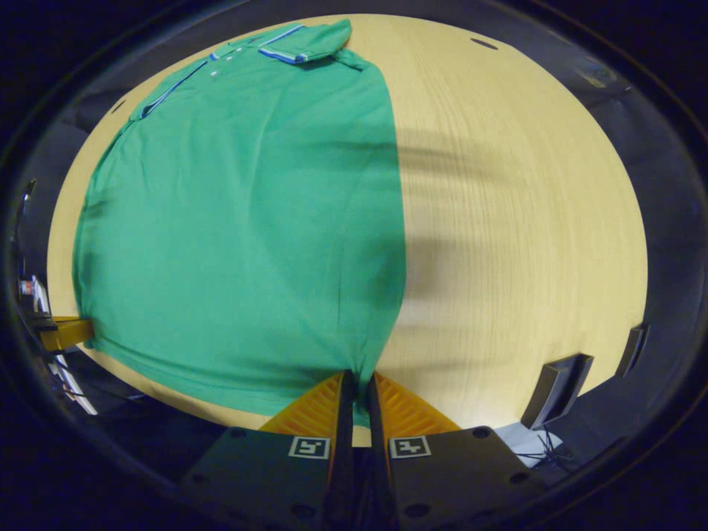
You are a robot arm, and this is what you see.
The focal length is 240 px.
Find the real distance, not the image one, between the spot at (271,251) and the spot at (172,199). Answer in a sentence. My estimate is 10 centimetres.
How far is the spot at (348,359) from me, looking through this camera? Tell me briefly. Close to 13 centimetres.
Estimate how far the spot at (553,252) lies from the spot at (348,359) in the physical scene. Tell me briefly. Roughly 16 centimetres in a straight line.
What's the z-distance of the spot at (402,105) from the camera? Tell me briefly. Somewhere near 13 centimetres.
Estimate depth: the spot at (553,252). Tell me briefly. Around 12 centimetres.
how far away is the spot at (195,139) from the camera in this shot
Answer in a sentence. The spot at (195,139) sits about 14 centimetres away.
